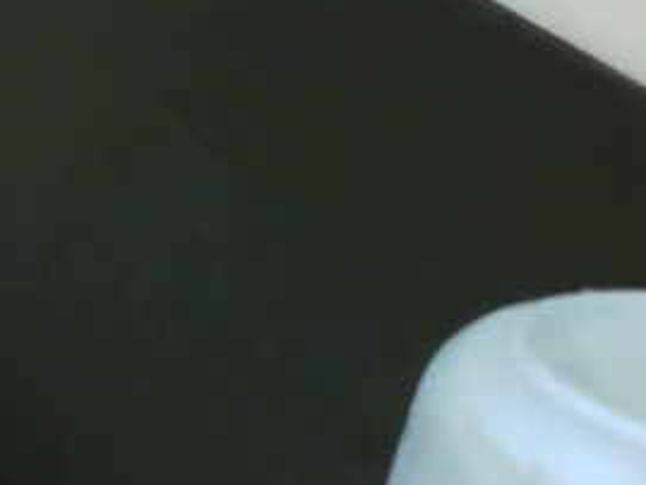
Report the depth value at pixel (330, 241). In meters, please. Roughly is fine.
0.37

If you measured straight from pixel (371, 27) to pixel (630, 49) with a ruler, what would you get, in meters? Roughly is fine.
0.07

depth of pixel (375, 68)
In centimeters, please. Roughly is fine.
40

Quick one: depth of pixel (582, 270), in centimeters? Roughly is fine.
37

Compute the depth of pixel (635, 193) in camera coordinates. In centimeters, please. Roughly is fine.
38

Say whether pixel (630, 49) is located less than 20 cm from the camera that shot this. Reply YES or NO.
NO

